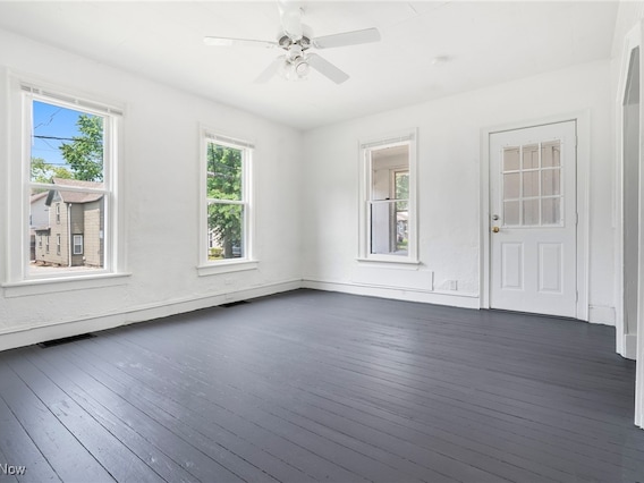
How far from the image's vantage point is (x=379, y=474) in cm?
145

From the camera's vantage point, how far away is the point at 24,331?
309cm

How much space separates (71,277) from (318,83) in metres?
3.30

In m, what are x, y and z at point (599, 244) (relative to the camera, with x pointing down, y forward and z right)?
(0.03, 3.65, 2.92)

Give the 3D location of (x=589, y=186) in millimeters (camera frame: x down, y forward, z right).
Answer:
(-586, 3688, 2841)

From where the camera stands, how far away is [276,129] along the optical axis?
5.62 m

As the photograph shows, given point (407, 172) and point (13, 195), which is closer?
point (13, 195)

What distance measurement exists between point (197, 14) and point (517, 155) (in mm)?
3693

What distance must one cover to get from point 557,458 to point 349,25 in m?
3.23

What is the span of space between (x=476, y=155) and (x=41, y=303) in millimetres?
4912

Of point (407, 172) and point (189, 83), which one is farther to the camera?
point (407, 172)

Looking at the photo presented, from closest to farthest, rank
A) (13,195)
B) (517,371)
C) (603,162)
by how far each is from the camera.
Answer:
(517,371), (13,195), (603,162)

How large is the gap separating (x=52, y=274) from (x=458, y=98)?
494cm

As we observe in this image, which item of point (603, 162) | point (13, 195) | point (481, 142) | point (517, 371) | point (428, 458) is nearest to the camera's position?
point (428, 458)

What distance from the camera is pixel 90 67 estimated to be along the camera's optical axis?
138 inches

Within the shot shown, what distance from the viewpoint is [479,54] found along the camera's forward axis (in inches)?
137

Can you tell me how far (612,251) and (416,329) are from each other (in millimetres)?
2171

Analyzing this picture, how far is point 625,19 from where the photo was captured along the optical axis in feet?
8.21

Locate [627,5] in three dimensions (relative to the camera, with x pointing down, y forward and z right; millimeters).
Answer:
(-1602, 2348, 2072)

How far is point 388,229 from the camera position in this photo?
17.8ft

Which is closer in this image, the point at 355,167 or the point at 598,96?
the point at 598,96

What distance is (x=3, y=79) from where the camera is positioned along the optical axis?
2.97 meters

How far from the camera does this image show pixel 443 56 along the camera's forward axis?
348 cm
